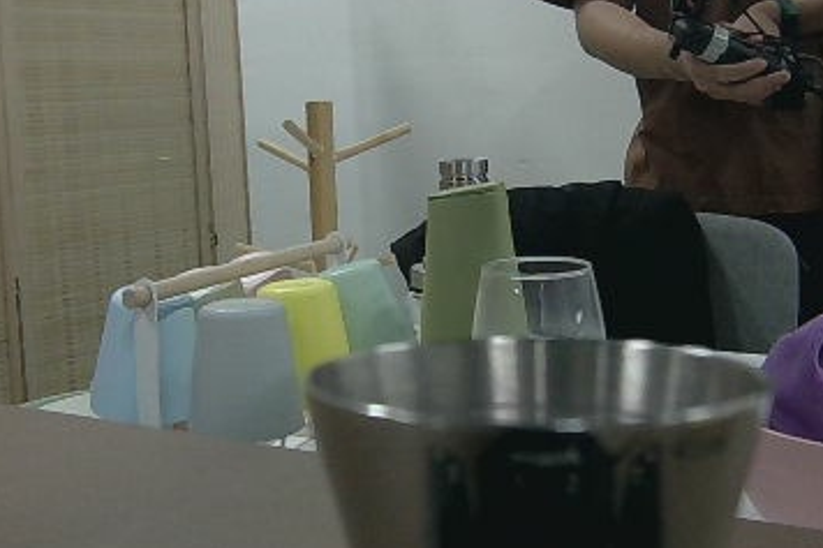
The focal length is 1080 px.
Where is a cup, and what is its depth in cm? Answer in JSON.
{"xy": [537, 491], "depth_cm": 19.7}
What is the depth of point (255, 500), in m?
0.512
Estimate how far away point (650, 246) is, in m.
1.279
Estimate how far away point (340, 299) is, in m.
0.786
